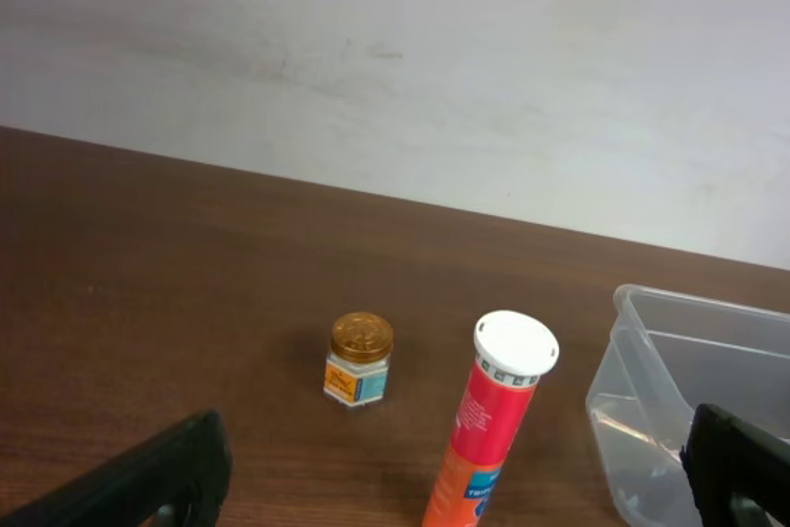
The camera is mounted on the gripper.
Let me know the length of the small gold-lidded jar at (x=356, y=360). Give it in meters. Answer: 0.06 meters
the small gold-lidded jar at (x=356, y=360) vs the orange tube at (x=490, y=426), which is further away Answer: the small gold-lidded jar
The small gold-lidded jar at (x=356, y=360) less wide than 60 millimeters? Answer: yes
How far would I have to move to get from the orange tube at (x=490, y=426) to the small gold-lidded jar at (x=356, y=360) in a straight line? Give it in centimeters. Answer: 13 centimeters
